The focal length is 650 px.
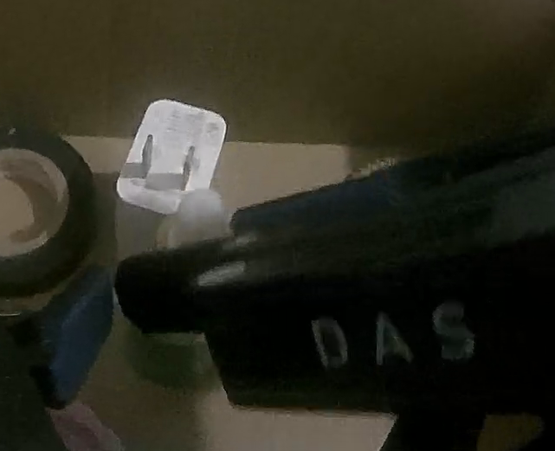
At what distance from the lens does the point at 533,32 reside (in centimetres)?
24.6

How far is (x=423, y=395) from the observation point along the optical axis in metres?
0.069

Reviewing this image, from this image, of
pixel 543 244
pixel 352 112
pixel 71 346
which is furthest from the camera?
pixel 352 112

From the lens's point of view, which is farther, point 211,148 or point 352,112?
point 352,112

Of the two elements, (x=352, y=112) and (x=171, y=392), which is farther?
(x=352, y=112)

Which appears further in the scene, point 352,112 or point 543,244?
point 352,112

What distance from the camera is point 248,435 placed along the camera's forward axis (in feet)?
0.739

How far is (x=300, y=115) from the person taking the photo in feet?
0.909

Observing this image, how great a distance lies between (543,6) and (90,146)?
0.646ft

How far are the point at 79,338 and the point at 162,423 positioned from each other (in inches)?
4.53

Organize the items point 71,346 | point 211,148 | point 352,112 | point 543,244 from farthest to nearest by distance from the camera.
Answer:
1. point 352,112
2. point 211,148
3. point 71,346
4. point 543,244

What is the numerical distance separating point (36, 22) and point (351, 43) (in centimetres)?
12.0

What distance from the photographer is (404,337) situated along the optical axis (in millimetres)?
67

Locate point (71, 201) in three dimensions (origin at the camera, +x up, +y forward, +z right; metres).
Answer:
(0.008, 0.236, -0.077)

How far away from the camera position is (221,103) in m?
0.265

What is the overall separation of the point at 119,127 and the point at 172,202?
0.078 m

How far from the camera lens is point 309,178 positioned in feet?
0.931

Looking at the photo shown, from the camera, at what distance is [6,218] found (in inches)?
9.17

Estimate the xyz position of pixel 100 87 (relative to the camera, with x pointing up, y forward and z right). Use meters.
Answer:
(0.054, 0.248, -0.071)

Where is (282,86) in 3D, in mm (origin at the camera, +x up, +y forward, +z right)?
(56, 261, 2)

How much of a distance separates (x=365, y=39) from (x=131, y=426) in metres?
0.168

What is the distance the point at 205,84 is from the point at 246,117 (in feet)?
0.087

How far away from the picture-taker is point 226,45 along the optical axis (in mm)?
239
